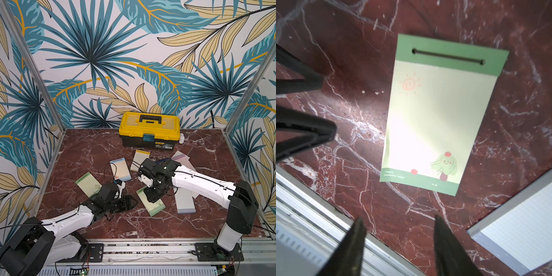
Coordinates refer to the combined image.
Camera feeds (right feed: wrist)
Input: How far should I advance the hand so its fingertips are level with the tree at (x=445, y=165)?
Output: ~79 millimetres.
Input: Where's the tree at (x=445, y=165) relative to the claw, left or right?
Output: Right.
